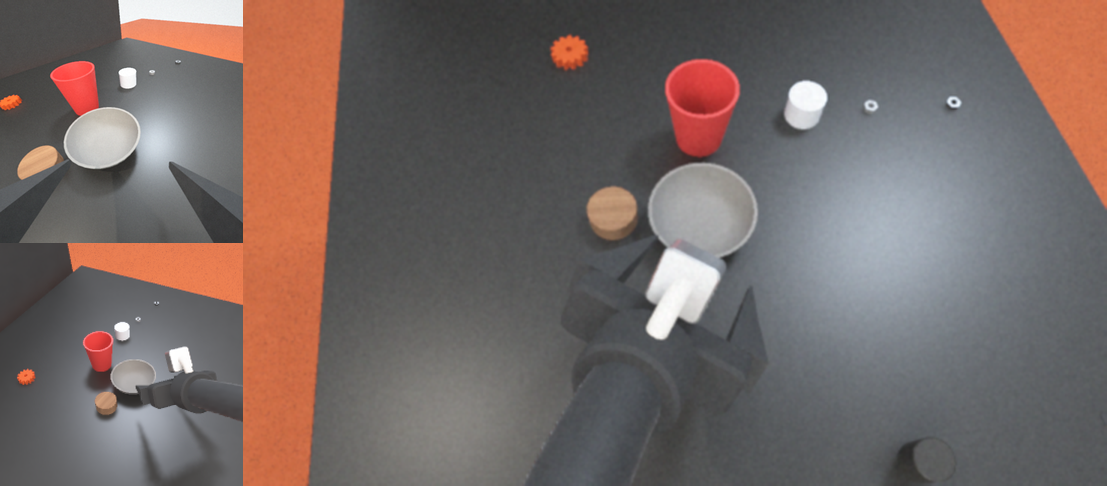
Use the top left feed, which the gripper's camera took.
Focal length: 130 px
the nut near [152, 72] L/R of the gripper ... Right.
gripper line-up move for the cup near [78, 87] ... Left 6.7 centimeters, up 8.2 centimeters.
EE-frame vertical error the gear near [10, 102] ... Up 6.1 centimeters.
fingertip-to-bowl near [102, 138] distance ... 9.7 centimeters.
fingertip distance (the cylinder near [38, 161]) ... 11.9 centimeters.
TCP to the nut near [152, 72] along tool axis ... 24.1 centimeters.
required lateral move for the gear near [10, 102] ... Left.
